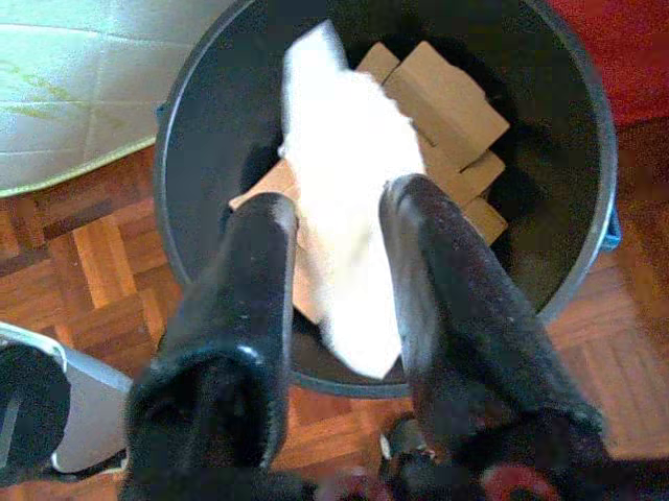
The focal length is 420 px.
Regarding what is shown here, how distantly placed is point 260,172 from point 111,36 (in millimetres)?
186

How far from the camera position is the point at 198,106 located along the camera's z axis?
0.312 meters

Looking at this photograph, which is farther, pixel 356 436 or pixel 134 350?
pixel 134 350

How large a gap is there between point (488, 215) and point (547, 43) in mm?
130

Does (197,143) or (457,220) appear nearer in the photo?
(457,220)

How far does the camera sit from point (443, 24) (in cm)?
30.0

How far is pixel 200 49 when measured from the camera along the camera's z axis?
29.0cm

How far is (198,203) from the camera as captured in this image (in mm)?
335

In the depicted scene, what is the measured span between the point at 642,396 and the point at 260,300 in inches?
23.85

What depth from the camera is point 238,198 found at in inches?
14.59

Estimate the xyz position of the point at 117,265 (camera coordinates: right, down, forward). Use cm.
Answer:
(-35.0, 3.0, 68.2)

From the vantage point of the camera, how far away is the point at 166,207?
297mm

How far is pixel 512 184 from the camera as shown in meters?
0.327

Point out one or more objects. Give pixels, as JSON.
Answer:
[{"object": "white tissue", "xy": [350, 199]}]

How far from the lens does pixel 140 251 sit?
0.672 meters

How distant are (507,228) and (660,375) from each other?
0.343 m

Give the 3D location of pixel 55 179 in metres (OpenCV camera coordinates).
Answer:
(-0.450, -0.112, 0.681)

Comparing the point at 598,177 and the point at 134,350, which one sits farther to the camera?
the point at 134,350
